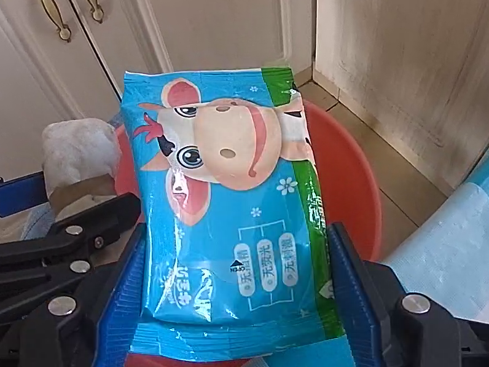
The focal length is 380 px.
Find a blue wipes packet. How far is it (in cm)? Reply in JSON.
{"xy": [236, 280], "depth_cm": 10.7}
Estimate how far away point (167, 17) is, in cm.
54.3
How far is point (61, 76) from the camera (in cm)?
49.6
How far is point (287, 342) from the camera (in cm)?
10.0
